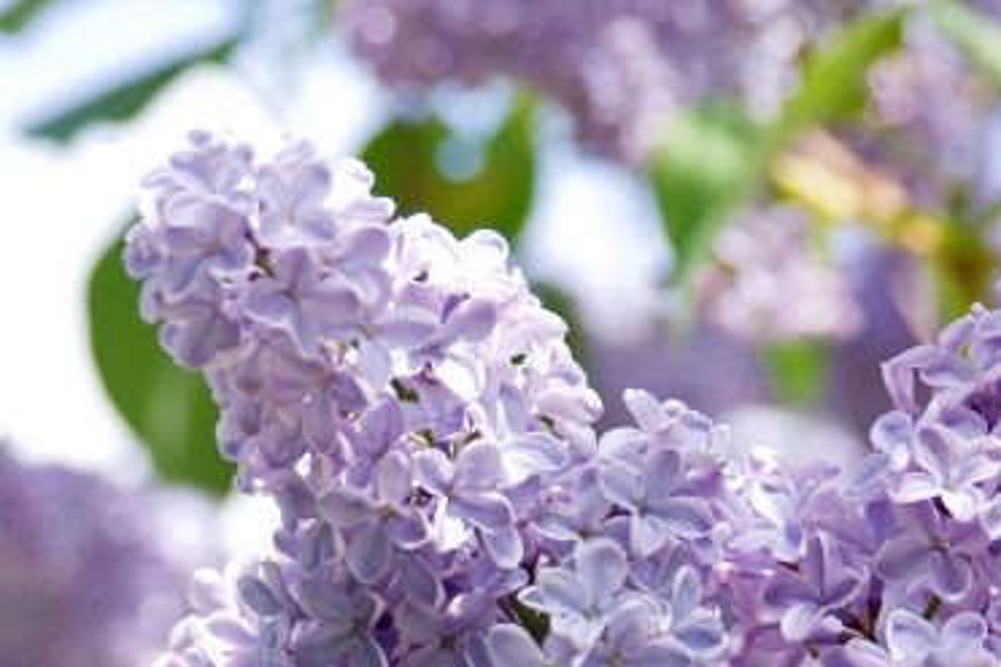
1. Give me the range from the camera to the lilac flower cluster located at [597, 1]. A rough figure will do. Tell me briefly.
39 inches, roughly.
